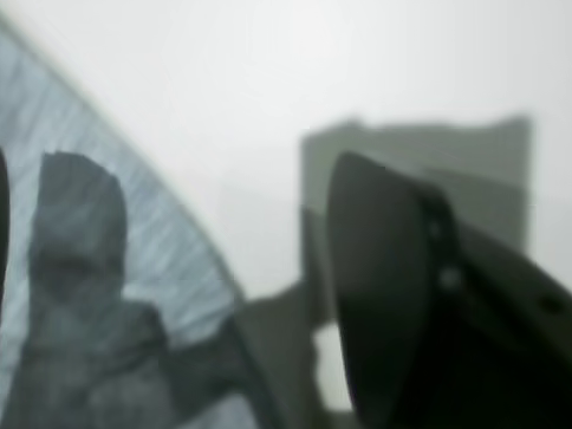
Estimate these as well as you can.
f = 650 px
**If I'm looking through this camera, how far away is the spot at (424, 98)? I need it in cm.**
13.5 cm.

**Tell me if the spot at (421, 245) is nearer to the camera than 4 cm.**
No.

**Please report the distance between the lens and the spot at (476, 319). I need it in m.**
0.078 m.

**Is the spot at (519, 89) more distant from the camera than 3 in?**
Yes.

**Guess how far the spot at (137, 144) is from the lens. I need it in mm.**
140 mm.

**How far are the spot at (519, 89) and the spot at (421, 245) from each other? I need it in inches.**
2.6 in.

